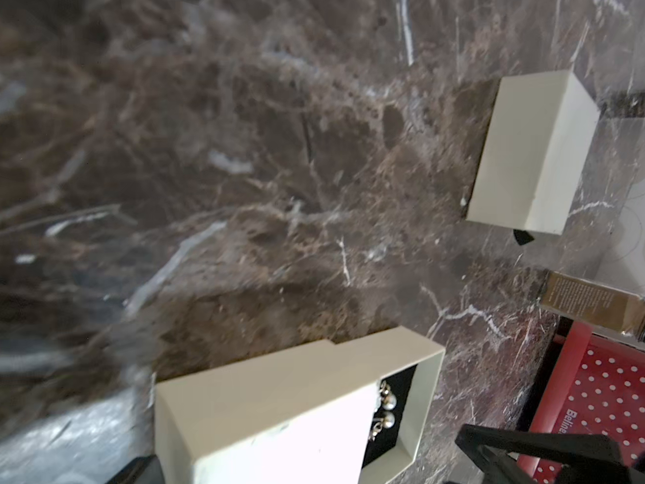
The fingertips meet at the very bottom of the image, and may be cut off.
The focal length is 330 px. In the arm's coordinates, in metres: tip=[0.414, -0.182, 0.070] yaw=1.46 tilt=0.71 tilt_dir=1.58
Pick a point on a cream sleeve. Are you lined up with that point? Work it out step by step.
Cream sleeve: at (261, 478)
Going straight down, the gripper lands at: (285, 437)
Gap right in the image ≈ -0.010 m
Gap up in the image ≈ -0.011 m
Image right, in the arm's axes = (cos(yaw), sin(yaw)) = (cos(1.46), sin(1.46)) = (0.111, 0.994)
Image up, in the arm's axes = (-sin(yaw), cos(yaw)) = (-0.994, 0.111)
Move = gap right · image right + gap up · image up = -0.010 · (0.111, 0.994) + (-0.011) · (-0.994, 0.111) = (0.010, -0.011) m
Goal = tip + move = (0.414, -0.182) + (0.010, -0.011) = (0.424, -0.193) m
Length of the move = √(0.010² + (-0.011)²) = 0.015 m
Lined up (within 0.02 m)? 0.015 < 0.02, so yes
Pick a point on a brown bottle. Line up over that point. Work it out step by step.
Brown bottle: at (602, 307)
Going straight down, the gripper lands at: (285, 437)
Gap right in the image ≈ 0.377 m
Gap up in the image ≈ -0.065 m (as if seen from straight overhead; perspective puts the point's pixel above the landing spot)
Image right, in the arm's axes = (cos(yaw), sin(yaw)) = (cos(1.46), sin(1.46)) = (0.111, 0.994)
Image up, in the arm's axes = (-sin(yaw), cos(yaw)) = (-0.994, 0.111)
Move = gap right · image right + gap up · image up = 0.377 · (0.111, 0.994) + (-0.065) · (-0.994, 0.111) = (0.106, 0.368) m
Goal = tip + move = (0.414, -0.182) + (0.106, 0.368) = (0.520, 0.186) m
Length of the move = √(0.106² + 0.368²) = 0.383 m
Lined up already (within 0.02 m)? 0.383 ≥ 0.02, so no
